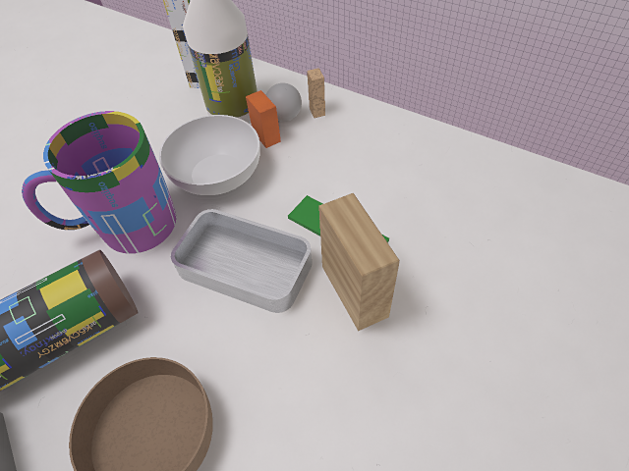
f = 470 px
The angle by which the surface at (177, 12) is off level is 90 deg.
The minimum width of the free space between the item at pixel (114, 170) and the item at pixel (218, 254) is 0.03 meters.
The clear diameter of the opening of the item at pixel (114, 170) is 0.07 meters.
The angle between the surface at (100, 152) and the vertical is 1 deg.
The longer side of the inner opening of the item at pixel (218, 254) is 0.11 meters.
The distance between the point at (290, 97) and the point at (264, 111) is 0.05 meters.
